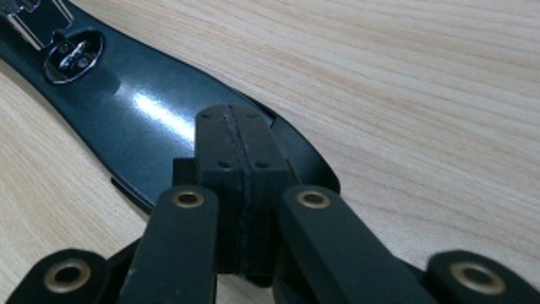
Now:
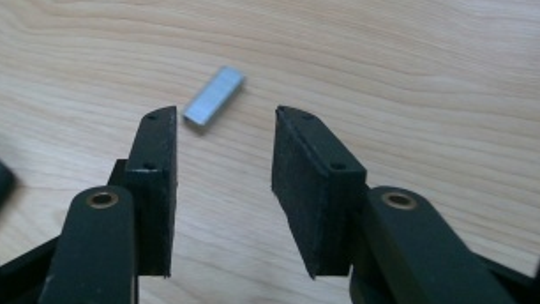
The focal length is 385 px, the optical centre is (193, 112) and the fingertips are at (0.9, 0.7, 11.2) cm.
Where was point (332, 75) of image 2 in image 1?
out of view
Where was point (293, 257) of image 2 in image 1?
out of view
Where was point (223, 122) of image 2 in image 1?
out of view
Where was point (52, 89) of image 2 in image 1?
[362, 52]
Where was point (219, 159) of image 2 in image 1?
out of view
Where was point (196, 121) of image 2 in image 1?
out of view
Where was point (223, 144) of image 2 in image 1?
out of view
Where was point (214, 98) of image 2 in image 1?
out of view
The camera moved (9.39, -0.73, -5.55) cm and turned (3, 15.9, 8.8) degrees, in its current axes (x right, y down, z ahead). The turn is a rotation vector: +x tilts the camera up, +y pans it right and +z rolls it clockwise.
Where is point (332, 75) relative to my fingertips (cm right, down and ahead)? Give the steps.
Match in image 1: out of view, so can't triangulate
Estimated depth ≈ 19.4 cm
Right of the camera = (x − centre x) × depth ÷ focal length = (332 − 193) × 19.4 ÷ 385 = 7.0 cm
Down from the camera = (y − centre y) × depth ÷ focal length = (75 − 112) × 19.4 ÷ 385 = -1.9 cm
Offset = (right, down, depth) − fingertips = (7.0, -1.9, 19.4) − (0.9, 0.7, 11.2) = (6.1, -2.6, 8.2) cm
Between the fingers? no
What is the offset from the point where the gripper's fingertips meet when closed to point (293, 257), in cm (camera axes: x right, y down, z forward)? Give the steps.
Match in image 1: out of view, so can't triangulate
Estimated depth ≈ 14.8 cm
Right of the camera = (x − centre x) × depth ÷ focal length = (293 − 193) × 14.8 ÷ 385 = 3.8 cm
Down from the camera = (y − centre y) × depth ÷ focal length = (257 − 112) × 14.8 ÷ 385 = 5.6 cm
Offset = (right, down, depth) − fingertips = (3.8, 5.6, 14.8) − (0.9, 0.7, 11.2) = (2.9, 4.9, 3.6) cm
Between the fingers? no
